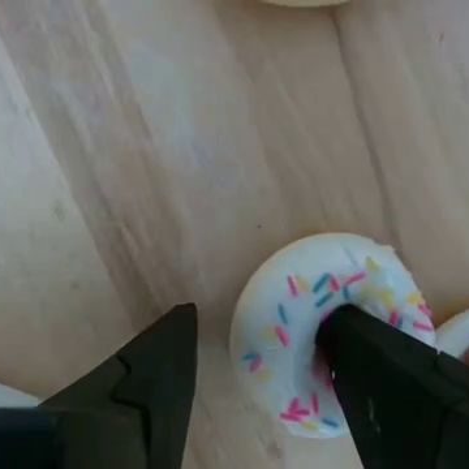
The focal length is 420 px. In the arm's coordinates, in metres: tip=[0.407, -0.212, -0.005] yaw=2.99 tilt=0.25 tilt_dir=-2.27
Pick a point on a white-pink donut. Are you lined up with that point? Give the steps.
White-pink donut: pixel (298, 352)
Going straight down, the gripper lands at: (257, 312)
Error right in the image ≈ 0.005 m
Error up in the image ≈ -0.004 m
Image right, in the arm's axes = (cos(yaw), sin(yaw)) = (cos(2.99), sin(2.99)) = (-0.989, 0.151)
Image up, in the arm's axes = (-sin(yaw), cos(yaw)) = (-0.151, -0.989)
Move = error right × image right + error up × image up = 0.005 × (-0.989, 0.151) + (-0.004) × (-0.151, -0.989) = (-0.004, 0.005) m
New position = tip + move = (0.407, -0.212) + (-0.004, 0.005) = (0.403, -0.207) m
Distance to move = √((-0.004)² + 0.005²) = 0.006 m
Lined up (within 0.02 m)? 0.006 < 0.02, so yes
